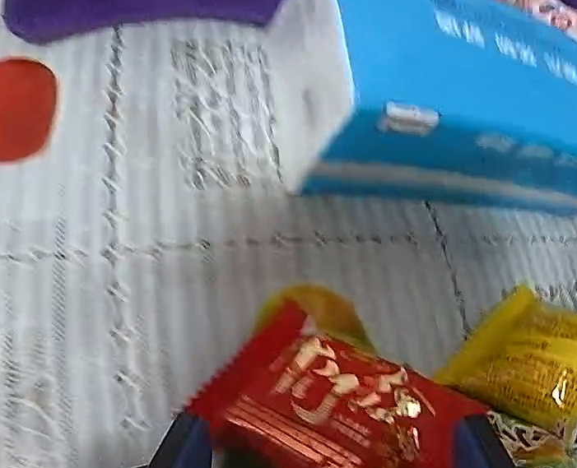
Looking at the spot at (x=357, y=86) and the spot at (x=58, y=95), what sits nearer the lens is the spot at (x=357, y=86).
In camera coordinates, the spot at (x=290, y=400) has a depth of 12.5 cm.
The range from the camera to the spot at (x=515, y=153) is 16.8 cm.
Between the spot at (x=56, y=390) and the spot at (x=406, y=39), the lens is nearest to the spot at (x=56, y=390).
